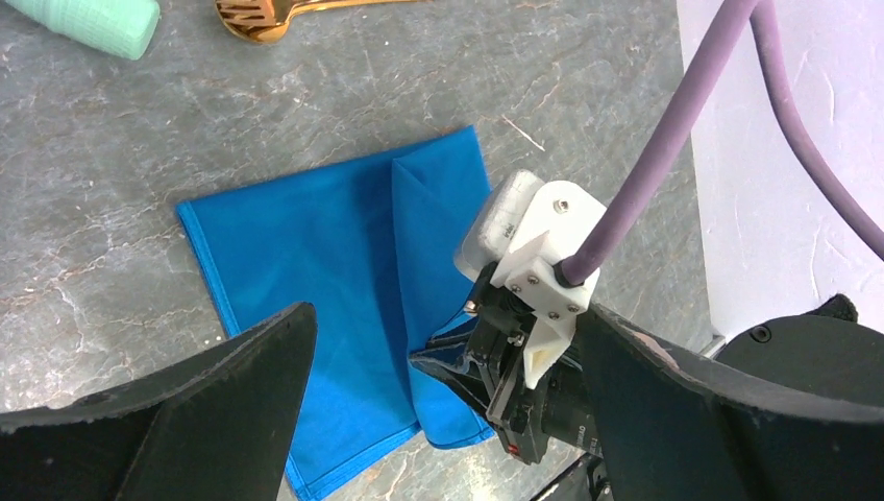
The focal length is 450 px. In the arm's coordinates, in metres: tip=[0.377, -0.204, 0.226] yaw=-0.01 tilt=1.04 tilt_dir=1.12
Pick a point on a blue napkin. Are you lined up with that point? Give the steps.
Blue napkin: pixel (336, 237)
Where the gripper would land, going straight down: (272, 282)
Gap right in the picture: about 0.049 m
Gap up in the picture: about 0.032 m
Picture right, in the arm's axes = (cos(yaw), sin(yaw)) = (cos(-0.01), sin(-0.01)) = (1.000, -0.010)
Picture up, in the arm's axes = (-sin(yaw), cos(yaw)) = (0.010, 1.000)
Move = gap right * picture right + gap up * picture up = 0.049 * (1.000, -0.010) + 0.032 * (0.010, 1.000) = (0.049, 0.032) m
Goal = tip + move = (0.377, -0.204) + (0.049, 0.032) = (0.426, -0.172) m
Distance to move = sqrt(0.049^2 + 0.032^2) = 0.059 m
Lined up (within 0.02 m)? 0.059 >= 0.02, so no
